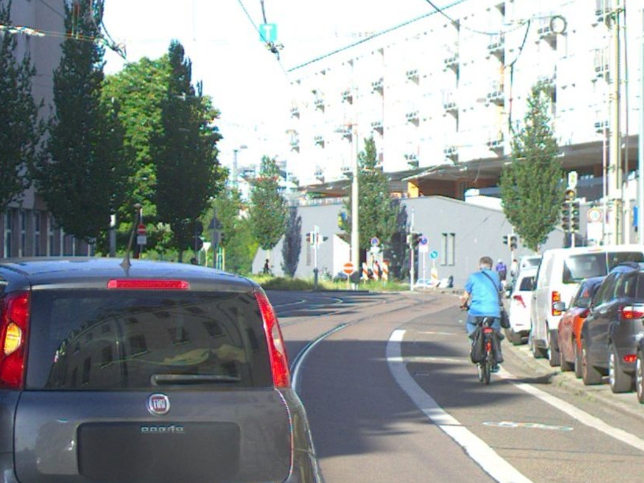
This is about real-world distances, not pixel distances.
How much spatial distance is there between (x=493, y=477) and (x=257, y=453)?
910 centimetres

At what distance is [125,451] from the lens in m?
10.6

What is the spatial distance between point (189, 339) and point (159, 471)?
1.10 meters

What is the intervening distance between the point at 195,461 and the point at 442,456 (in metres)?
11.1

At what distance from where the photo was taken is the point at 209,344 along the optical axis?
11.5 meters

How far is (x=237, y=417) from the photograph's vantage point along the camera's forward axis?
10.8 m

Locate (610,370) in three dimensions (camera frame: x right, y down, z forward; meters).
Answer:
(3.89, 1.73, 36.51)

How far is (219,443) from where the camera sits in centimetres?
1086

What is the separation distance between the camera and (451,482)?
19.2m

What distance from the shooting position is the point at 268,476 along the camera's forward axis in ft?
35.6

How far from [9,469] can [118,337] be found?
680 millimetres

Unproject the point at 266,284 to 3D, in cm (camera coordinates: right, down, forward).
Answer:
(-23, 18, 1123)

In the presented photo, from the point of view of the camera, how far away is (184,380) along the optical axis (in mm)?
10946

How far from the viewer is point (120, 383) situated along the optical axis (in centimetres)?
1071

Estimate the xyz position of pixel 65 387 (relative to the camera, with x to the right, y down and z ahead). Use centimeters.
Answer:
(-101, 57, 1061)

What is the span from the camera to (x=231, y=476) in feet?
35.5
